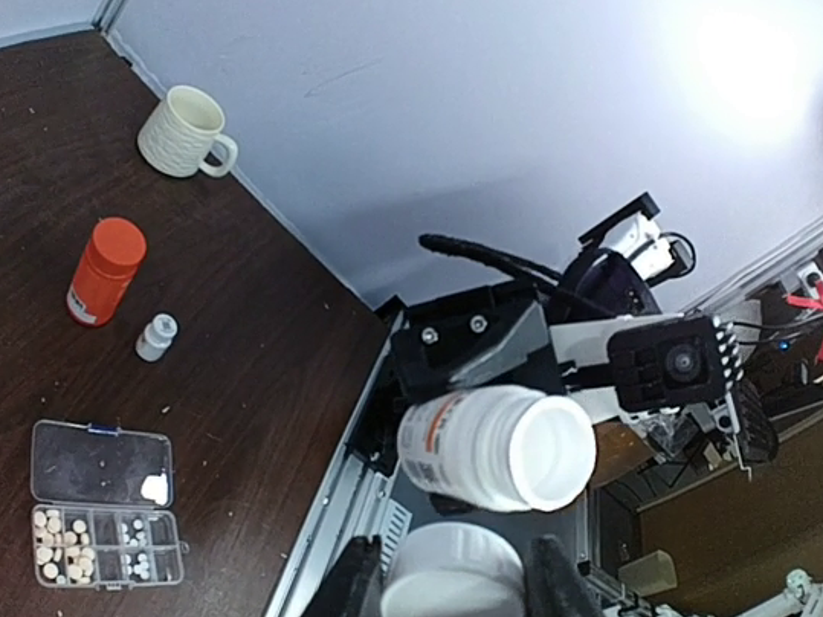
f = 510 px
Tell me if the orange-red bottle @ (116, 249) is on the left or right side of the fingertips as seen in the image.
left
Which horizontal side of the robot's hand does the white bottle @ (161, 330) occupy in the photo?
left
